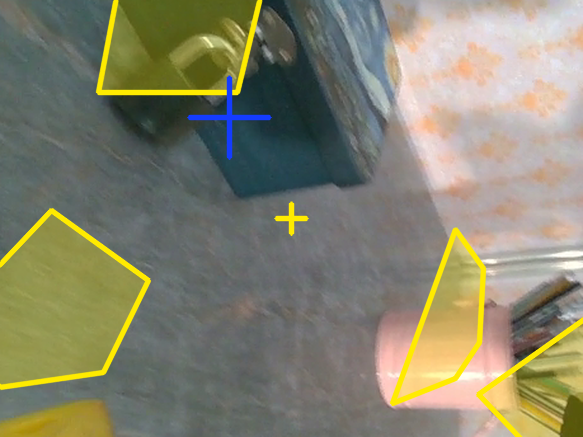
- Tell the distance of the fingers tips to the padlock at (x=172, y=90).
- roughly 15.7 cm
